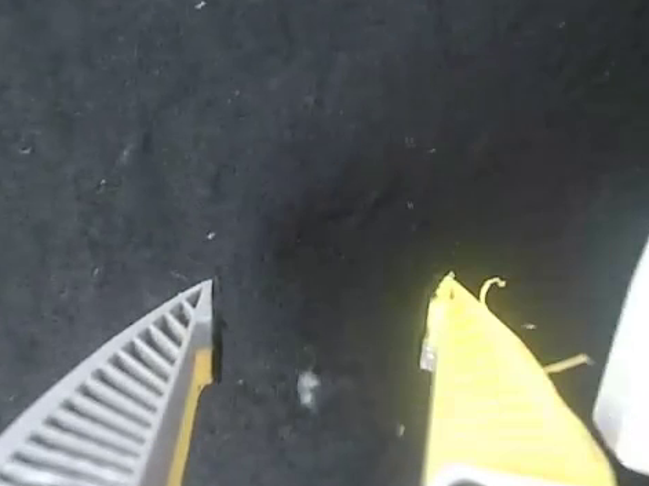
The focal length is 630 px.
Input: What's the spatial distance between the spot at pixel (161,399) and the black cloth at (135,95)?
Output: 7 centimeters
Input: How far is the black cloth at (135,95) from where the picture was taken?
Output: 14 centimeters
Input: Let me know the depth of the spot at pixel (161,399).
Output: 10 centimeters
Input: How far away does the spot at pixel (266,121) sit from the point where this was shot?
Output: 14 centimeters
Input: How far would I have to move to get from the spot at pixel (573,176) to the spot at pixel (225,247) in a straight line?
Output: 8 centimeters
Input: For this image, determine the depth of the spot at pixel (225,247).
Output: 14 centimeters
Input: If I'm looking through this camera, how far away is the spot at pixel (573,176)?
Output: 13 centimeters
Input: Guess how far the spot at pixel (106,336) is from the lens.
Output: 15 centimeters
